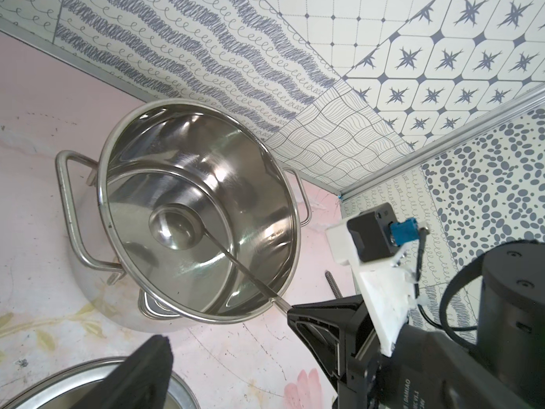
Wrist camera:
| the steel pot located at 182,154 lateral side | left |
